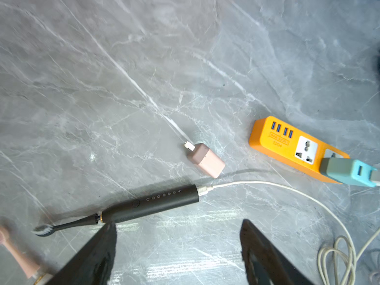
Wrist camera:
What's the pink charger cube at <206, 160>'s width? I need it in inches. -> About 1 in
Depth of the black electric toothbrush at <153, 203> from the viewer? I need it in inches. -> About 9 in
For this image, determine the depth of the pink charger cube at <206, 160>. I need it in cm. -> About 22 cm
